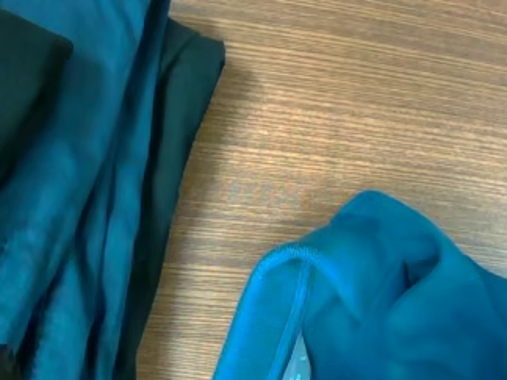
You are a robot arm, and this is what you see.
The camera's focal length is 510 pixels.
If the blue fabric at x=417, y=324 is the target, which direction of camera turn would worsen the aim, right or left?
=> left
Which vertical edge of the frame is not the closest one to the blue fabric at x=417, y=324, left or right?
=> left
